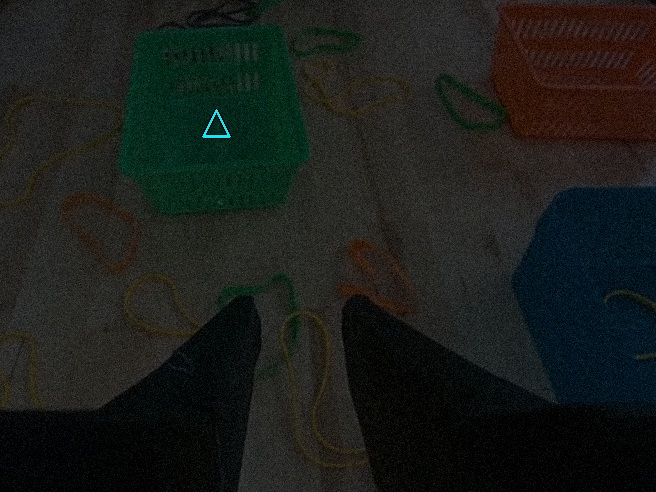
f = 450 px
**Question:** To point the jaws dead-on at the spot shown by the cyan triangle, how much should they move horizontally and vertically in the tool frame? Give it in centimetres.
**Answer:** left: 5.0, up: 1.9

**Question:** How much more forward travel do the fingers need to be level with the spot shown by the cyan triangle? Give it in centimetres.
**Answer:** 27.7

